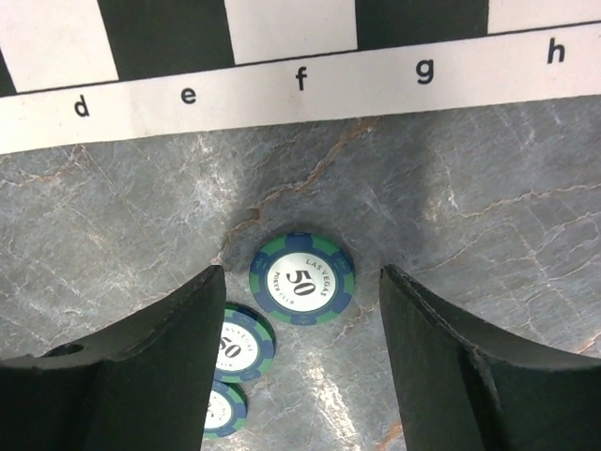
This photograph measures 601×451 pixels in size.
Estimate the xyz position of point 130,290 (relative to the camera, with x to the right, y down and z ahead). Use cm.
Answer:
(-6.9, 2.7, 16.5)

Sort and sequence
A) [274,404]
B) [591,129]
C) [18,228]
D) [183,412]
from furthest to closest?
[274,404]
[18,228]
[591,129]
[183,412]

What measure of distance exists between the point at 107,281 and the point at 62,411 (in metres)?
0.12

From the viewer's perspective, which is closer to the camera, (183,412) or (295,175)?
(183,412)

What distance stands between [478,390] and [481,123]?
0.294 ft

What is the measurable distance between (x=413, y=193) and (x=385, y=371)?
0.265 feet

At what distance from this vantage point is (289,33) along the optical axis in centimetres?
11.9

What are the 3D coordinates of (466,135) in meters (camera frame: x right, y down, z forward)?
(0.053, -0.029, 0.128)

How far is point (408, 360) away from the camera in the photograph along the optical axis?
10.7 cm

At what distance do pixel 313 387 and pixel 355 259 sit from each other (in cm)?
6.7

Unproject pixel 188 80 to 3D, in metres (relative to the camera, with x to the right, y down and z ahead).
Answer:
(-0.035, -0.045, 0.127)

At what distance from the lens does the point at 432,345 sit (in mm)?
87

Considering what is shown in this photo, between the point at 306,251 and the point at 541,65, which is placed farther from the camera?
the point at 306,251

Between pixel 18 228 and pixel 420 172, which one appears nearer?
pixel 420 172

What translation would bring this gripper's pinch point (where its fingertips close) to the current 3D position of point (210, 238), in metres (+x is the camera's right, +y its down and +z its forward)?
(-0.034, -0.013, 0.002)

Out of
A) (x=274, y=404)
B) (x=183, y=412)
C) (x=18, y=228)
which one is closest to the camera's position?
(x=183, y=412)

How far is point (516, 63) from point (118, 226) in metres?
0.14

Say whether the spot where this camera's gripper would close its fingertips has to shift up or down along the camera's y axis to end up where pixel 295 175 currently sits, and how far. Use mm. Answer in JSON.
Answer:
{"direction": "up", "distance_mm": 34}

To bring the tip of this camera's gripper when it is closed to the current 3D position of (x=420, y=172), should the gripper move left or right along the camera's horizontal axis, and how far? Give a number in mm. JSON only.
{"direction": "right", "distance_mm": 39}

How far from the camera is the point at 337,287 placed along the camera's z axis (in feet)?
0.50

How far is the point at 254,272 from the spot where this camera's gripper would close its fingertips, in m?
0.02

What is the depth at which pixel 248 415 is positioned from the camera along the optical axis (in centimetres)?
19.0

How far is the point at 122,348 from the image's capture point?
0.249 ft

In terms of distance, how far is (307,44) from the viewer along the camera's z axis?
0.12 m

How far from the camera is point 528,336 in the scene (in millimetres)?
158

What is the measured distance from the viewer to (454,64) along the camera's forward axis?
0.12 metres
